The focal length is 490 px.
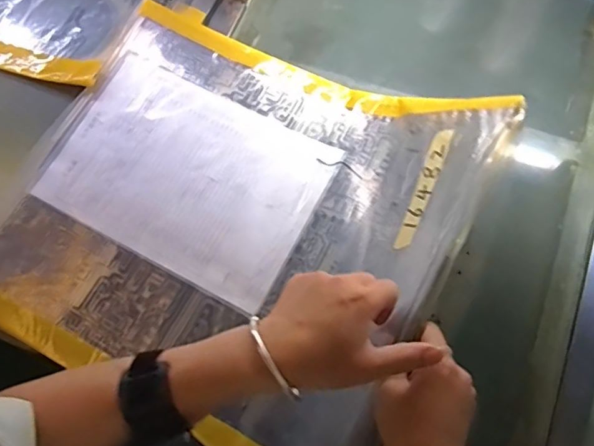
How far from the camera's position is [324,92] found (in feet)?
1.95

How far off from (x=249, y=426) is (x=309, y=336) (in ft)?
0.57

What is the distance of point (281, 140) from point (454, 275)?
0.25m

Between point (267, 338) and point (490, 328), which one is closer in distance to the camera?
point (267, 338)

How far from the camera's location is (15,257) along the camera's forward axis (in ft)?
1.76

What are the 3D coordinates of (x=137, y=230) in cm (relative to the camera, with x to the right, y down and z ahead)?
(-18.0, 0.8, 54.2)

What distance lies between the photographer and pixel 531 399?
0.48 meters

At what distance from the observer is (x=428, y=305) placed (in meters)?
0.41

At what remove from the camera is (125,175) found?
56.8 centimetres

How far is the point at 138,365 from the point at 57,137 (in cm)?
34.1

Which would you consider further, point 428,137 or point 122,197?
point 122,197

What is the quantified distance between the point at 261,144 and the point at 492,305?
0.31 m

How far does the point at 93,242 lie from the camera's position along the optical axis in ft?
1.75

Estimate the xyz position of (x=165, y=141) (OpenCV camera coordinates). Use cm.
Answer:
(-15.7, -9.6, 58.0)

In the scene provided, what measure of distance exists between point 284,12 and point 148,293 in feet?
1.31

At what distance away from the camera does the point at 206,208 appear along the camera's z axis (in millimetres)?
553

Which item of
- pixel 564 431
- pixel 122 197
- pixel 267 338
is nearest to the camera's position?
pixel 267 338

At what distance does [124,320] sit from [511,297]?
41.1cm

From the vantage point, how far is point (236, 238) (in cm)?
54.2

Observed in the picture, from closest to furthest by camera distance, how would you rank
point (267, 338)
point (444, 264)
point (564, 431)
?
point (267, 338) < point (444, 264) < point (564, 431)

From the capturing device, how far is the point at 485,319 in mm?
520

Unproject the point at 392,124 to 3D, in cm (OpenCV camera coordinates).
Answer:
(10.5, -10.8, 54.8)

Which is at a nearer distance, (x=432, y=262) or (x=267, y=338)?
(x=267, y=338)
